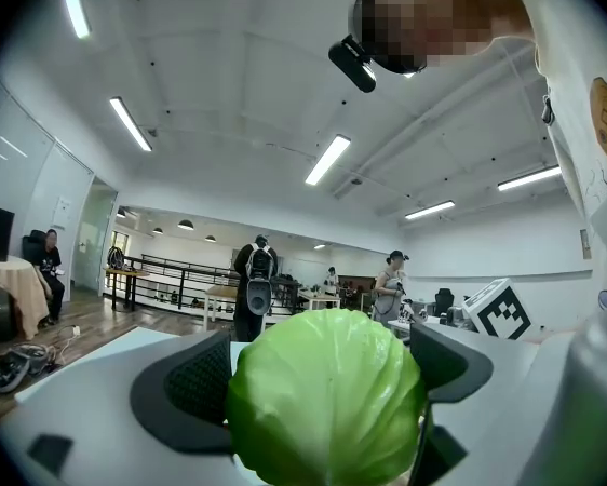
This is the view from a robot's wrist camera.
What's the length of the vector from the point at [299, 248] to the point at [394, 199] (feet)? 12.6
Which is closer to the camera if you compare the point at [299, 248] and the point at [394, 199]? point at [394, 199]
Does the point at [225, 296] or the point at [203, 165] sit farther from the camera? point at [203, 165]
